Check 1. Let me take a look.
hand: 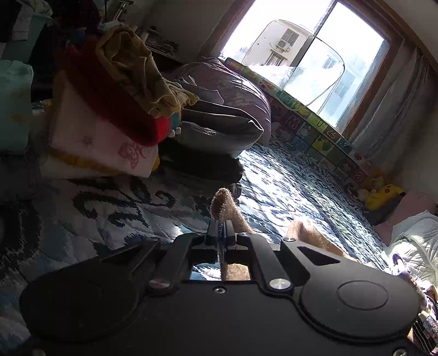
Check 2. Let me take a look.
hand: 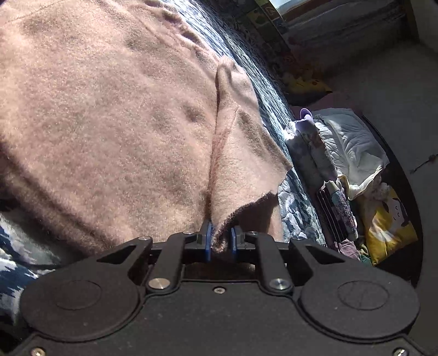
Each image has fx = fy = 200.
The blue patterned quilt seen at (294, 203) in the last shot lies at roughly 400 mm from the camera.
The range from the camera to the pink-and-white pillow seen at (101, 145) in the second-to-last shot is 207 mm.
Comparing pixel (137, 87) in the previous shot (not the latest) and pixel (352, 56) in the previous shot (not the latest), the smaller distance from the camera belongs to pixel (137, 87) in the previous shot (not the latest).
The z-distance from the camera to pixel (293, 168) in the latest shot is 556 mm.
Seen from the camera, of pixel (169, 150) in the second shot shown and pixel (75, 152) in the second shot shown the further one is pixel (169, 150) in the second shot shown.
